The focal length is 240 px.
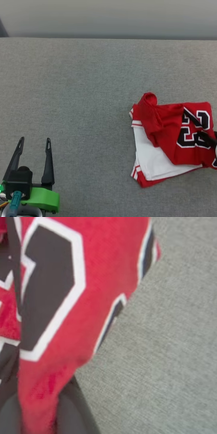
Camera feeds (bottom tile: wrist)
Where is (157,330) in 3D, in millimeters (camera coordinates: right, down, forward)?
(32, 4, 181)

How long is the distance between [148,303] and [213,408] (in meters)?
0.079

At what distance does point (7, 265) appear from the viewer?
0.294 ft

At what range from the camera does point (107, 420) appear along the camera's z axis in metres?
0.157

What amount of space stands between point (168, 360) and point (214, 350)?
0.033m

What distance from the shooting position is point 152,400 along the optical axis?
0.549ft

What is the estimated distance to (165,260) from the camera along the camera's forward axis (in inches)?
7.86

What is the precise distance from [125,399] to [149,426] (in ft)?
0.071

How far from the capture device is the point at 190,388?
0.176 m

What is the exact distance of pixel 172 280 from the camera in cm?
19.6

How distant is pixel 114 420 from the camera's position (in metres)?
0.158

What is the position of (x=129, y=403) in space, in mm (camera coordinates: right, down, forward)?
(13, 51, 163)

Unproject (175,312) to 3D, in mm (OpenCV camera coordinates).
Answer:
(45, -9, 188)

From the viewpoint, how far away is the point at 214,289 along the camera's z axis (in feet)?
0.664

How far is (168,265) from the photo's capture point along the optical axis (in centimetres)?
19.9

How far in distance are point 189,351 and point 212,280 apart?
0.060 meters

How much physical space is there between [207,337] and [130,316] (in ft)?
0.176

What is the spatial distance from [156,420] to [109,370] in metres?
0.042
